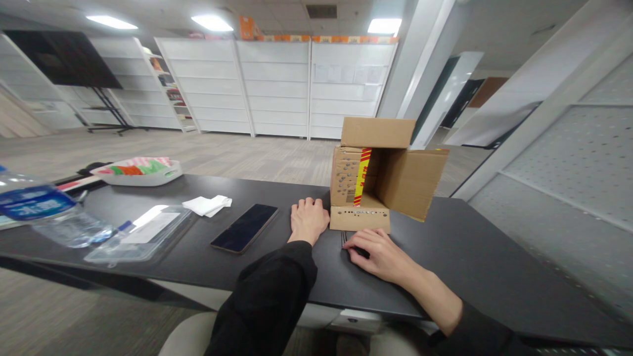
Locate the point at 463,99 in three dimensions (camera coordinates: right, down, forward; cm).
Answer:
(536.0, -393.5, 566.1)

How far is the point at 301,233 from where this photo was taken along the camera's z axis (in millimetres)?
328

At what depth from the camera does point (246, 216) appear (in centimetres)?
40.7

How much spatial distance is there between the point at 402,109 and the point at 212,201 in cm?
315.5

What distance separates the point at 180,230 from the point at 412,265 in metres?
0.501

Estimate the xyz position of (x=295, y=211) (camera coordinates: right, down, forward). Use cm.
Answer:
(-5.4, 10.6, 40.1)

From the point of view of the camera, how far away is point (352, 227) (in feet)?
1.255

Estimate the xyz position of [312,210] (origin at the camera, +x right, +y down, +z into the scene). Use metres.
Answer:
(-0.010, 0.097, 0.378)

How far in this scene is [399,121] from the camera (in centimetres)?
31.2

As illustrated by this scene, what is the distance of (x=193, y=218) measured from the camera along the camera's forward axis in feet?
1.343

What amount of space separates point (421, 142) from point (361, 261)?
3.682m

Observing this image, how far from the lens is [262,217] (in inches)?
15.80

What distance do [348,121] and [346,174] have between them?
0.152m

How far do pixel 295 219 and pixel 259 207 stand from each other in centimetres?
13.1

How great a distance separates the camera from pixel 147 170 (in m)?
0.501

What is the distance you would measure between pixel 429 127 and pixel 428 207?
3641 millimetres

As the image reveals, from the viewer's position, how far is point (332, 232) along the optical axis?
0.377 m

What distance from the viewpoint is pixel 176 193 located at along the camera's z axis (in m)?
0.546
